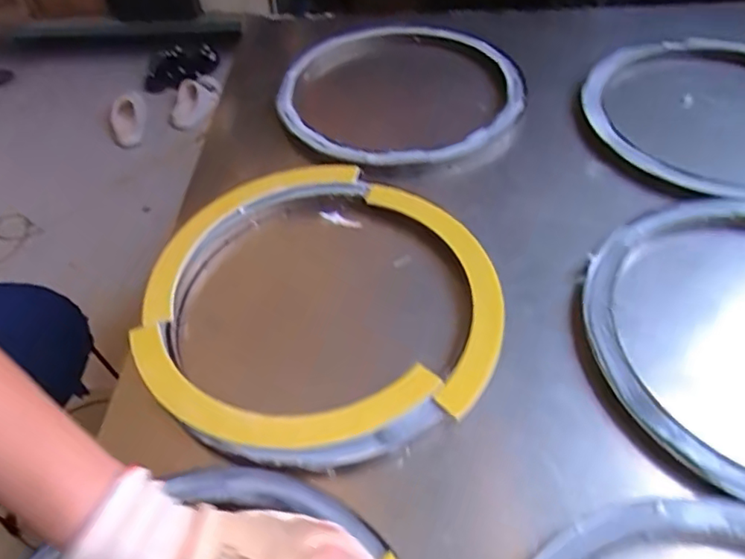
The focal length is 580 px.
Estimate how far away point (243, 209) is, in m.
0.539
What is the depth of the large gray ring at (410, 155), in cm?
77.9
